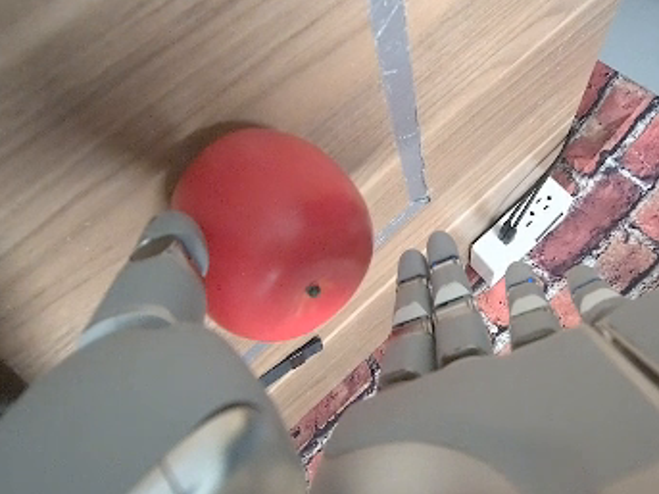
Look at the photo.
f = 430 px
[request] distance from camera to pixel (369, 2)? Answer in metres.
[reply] 0.177 meters
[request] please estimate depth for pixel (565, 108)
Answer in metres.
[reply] 0.402 meters
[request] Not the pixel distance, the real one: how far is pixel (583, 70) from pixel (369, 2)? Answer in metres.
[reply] 0.286 meters
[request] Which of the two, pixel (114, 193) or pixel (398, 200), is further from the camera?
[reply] pixel (398, 200)
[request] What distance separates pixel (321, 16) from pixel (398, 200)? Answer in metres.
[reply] 0.165 meters
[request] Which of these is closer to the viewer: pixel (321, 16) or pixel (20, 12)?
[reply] pixel (20, 12)
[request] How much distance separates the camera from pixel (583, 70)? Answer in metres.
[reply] 0.359 meters
